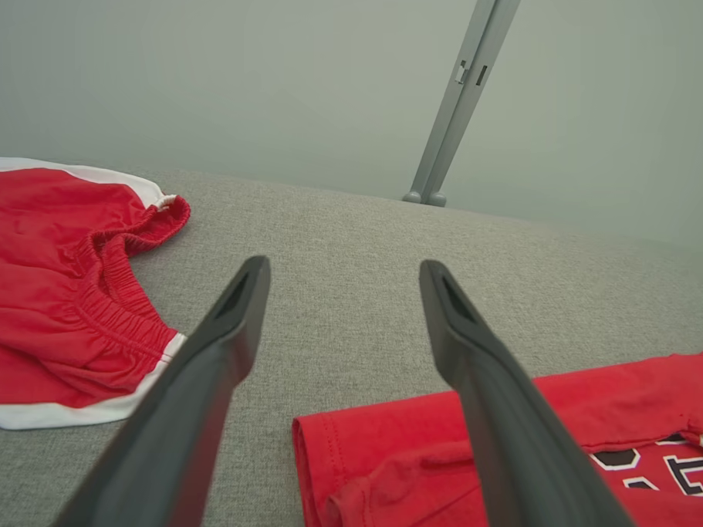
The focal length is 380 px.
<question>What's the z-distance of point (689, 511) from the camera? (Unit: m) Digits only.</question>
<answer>0.210</answer>
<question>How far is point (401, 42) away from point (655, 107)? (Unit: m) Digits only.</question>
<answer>0.522</answer>
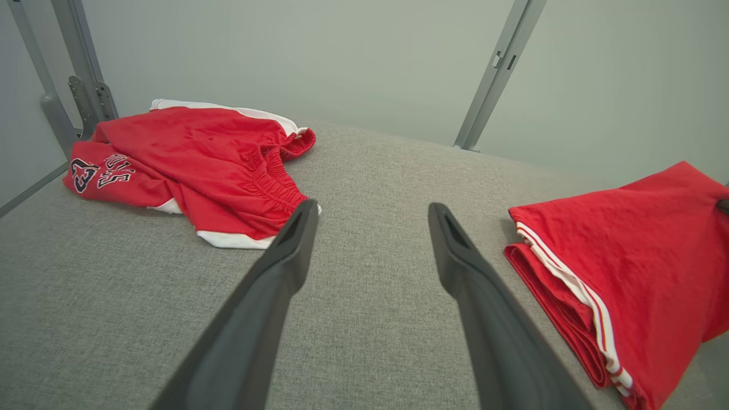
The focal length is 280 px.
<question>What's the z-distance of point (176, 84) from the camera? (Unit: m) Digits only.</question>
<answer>0.617</answer>
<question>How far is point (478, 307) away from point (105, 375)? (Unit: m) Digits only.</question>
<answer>0.206</answer>
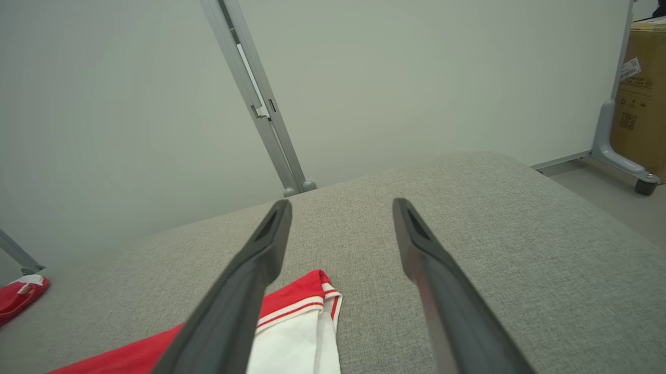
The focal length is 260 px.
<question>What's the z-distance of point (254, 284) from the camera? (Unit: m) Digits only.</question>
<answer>0.073</answer>
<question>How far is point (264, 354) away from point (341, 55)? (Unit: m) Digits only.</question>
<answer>0.590</answer>
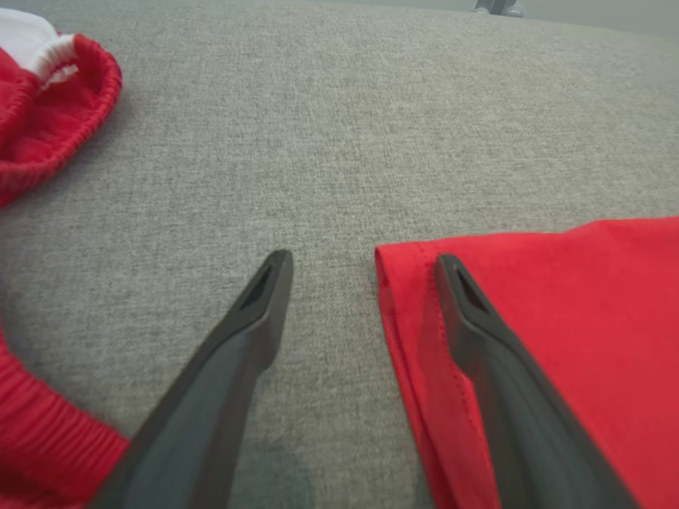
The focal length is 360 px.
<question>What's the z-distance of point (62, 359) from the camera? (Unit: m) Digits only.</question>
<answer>0.090</answer>
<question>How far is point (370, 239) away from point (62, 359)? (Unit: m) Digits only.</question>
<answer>0.089</answer>
